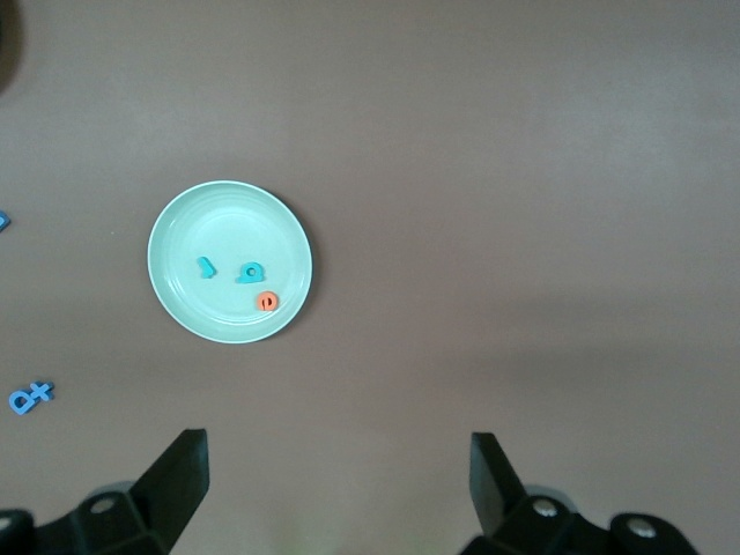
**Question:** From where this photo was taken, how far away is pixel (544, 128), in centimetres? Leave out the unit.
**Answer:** 52.9

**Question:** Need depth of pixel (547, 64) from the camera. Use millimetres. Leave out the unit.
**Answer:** 516

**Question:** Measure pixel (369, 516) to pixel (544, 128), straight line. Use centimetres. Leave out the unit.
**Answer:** 56.3

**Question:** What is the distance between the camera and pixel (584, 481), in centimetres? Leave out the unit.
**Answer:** 61.4

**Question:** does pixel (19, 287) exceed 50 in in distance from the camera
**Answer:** No.

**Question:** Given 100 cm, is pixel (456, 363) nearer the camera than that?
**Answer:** Yes.

